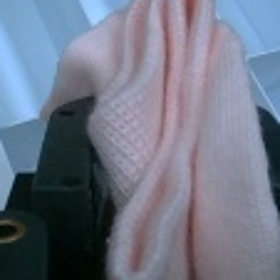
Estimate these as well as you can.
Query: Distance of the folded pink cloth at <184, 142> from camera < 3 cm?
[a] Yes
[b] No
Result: b
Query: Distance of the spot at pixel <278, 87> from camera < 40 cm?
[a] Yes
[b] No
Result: a
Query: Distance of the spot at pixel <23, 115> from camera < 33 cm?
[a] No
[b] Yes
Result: b
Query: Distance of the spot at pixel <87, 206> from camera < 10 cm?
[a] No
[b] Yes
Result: b
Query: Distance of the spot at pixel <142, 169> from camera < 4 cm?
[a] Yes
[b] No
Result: b
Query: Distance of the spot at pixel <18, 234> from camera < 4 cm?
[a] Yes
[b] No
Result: b
